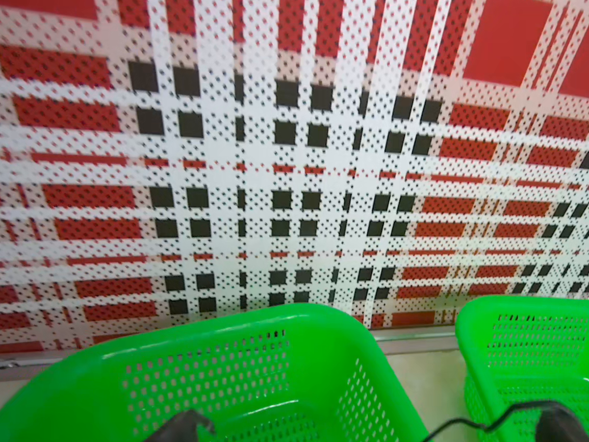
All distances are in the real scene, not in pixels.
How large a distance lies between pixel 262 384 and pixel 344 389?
81mm

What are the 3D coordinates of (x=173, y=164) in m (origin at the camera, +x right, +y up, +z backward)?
(-0.105, 0.047, -0.349)

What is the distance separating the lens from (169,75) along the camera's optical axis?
0.309m

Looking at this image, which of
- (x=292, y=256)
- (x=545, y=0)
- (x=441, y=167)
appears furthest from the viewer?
(x=292, y=256)

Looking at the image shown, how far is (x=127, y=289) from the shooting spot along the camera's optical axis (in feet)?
1.372

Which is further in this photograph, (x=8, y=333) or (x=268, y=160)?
(x=8, y=333)

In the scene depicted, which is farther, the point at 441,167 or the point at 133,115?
the point at 441,167

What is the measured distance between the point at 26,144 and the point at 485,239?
0.479 metres

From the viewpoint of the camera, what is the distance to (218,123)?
331mm

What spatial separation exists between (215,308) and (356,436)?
22.1 centimetres

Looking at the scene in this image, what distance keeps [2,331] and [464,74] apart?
1.724 feet

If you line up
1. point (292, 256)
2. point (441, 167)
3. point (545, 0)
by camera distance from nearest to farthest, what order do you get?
point (545, 0), point (441, 167), point (292, 256)

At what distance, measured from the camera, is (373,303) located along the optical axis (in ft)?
1.558

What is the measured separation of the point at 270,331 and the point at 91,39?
25.5cm

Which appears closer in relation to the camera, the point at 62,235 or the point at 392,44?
the point at 392,44

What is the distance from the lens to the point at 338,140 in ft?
1.136

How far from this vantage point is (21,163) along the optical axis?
0.338 m

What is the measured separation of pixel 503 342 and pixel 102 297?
45.0cm

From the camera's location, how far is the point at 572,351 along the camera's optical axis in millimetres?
374

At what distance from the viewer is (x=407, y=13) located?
0.944 feet

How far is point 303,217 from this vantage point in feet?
1.281

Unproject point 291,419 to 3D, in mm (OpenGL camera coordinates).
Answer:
(0, -182, -346)

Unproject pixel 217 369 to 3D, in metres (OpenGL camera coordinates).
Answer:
(-0.065, -0.125, -0.332)
